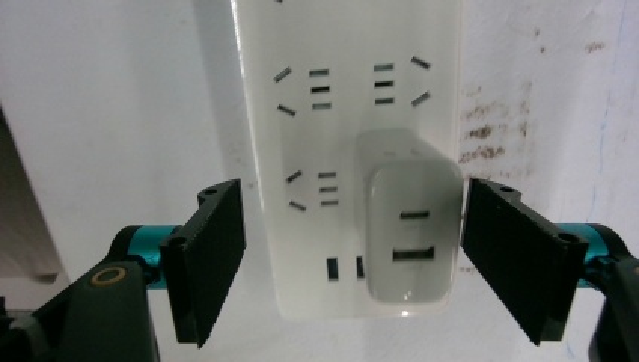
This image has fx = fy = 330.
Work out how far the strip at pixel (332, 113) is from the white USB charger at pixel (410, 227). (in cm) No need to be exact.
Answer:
6 centimetres
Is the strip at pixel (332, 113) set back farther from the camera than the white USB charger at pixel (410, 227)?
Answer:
yes
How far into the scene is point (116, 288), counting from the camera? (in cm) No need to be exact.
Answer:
6 centimetres
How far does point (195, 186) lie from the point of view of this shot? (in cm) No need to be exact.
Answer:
18 centimetres
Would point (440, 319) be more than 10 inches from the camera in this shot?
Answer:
no
